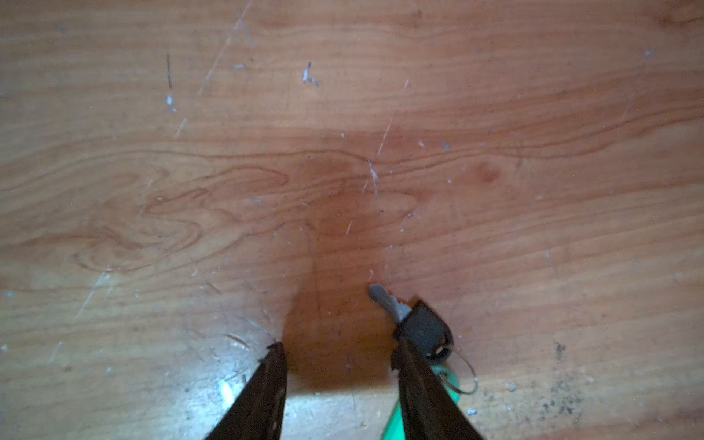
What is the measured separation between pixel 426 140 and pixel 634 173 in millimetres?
93

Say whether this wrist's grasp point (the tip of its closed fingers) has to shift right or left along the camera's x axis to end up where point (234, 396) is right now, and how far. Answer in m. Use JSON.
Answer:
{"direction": "left", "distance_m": 0.045}

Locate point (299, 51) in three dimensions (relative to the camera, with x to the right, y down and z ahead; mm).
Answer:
(-17, -58, 94)

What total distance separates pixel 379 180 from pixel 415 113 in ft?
0.094

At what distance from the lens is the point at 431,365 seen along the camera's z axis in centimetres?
10.1

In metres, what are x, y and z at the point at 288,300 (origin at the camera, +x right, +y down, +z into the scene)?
(-0.022, 0.032, 0.098)

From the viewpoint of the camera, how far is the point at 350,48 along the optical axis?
9.5 cm

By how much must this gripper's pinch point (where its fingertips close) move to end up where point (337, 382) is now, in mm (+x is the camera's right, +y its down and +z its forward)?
(-4, 13, 6)

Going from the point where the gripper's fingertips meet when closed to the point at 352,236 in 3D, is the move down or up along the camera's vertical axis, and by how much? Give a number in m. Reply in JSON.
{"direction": "up", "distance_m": 0.043}

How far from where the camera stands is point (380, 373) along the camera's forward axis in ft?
0.335

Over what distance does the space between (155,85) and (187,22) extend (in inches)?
0.96

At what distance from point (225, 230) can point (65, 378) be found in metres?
0.080

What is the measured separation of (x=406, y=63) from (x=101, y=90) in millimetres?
114

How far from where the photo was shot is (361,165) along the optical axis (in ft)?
0.320

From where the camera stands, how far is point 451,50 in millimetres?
98

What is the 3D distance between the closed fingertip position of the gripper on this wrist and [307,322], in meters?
0.019

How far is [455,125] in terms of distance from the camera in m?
0.099

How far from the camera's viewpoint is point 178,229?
0.094m

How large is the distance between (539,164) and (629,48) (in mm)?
59

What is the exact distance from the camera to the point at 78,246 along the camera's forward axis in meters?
0.092

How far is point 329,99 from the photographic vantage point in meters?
0.095

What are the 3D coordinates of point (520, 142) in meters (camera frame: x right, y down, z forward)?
(0.073, -0.028, 0.102)
